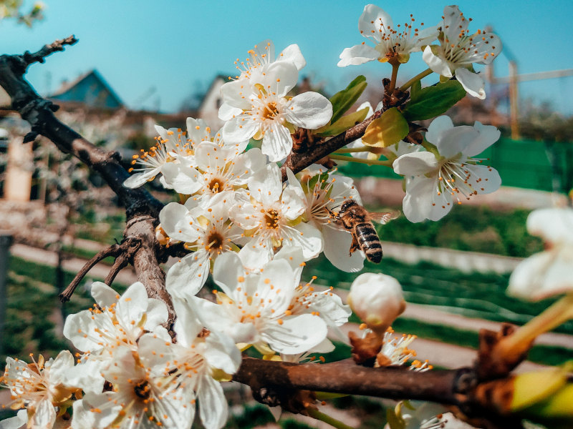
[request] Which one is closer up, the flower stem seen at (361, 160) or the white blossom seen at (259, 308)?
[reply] the white blossom
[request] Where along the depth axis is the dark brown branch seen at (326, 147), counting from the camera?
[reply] 12.8 centimetres
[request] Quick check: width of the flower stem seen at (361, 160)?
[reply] 0.1 centimetres
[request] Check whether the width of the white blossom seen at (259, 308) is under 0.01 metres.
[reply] no
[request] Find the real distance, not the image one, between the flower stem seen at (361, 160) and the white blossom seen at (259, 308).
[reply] 4.2 centimetres
